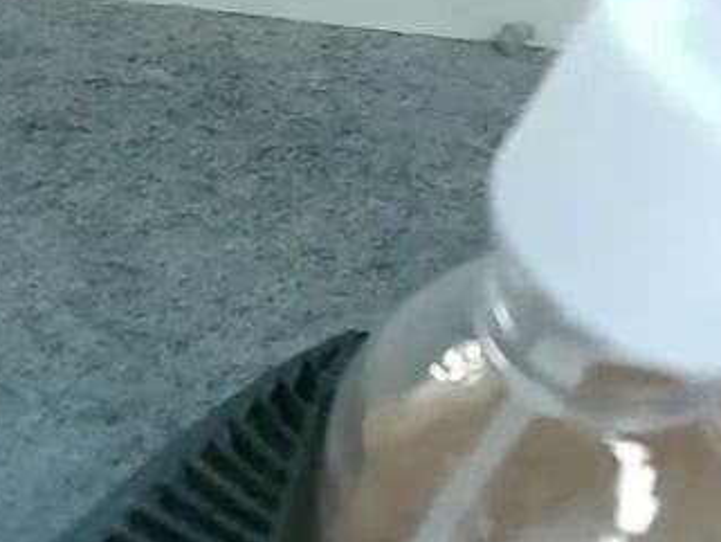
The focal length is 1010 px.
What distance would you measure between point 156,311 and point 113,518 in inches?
4.92

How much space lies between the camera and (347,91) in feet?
0.920

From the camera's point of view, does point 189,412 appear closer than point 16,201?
Yes

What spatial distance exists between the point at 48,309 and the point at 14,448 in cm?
3.5

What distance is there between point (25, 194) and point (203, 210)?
0.041 m

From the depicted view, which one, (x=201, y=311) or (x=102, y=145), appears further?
(x=102, y=145)

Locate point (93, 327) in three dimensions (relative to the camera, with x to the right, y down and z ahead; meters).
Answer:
(-0.054, 0.011, 0.215)

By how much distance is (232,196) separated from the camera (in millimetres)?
247

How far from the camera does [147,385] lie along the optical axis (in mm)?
204

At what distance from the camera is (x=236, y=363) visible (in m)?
0.208

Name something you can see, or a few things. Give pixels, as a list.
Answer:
- held bottle [569, 536]

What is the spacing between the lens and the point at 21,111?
0.885 feet

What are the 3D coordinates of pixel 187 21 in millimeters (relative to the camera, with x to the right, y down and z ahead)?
(-52, -76, 308)

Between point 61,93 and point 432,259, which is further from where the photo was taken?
point 61,93

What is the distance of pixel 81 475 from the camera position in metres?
0.189

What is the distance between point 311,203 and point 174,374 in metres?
0.059

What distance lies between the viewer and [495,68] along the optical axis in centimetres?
29.3

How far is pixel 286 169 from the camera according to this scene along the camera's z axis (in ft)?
0.837
